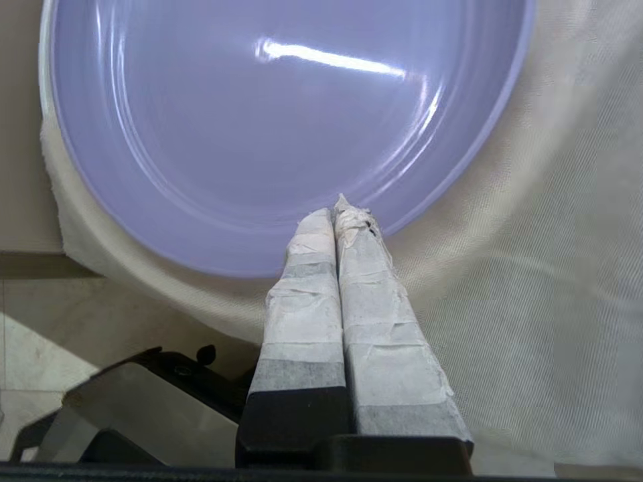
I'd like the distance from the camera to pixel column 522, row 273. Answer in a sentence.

From where the picture was taken, pixel column 522, row 273 is about 16.6 cm away.

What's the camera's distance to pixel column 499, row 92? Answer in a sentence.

The depth of pixel column 499, row 92 is 14.6 cm.

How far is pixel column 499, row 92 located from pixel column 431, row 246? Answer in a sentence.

Going straight from pixel column 499, row 92 to pixel column 431, row 246 covers 6.0 cm.

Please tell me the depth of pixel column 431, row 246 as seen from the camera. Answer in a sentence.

Looking through the camera, pixel column 431, row 246 is about 17.3 cm away.

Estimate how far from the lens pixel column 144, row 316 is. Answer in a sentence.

In this image, the depth of pixel column 144, row 316 is roughly 84.7 cm.

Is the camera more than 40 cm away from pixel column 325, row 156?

no

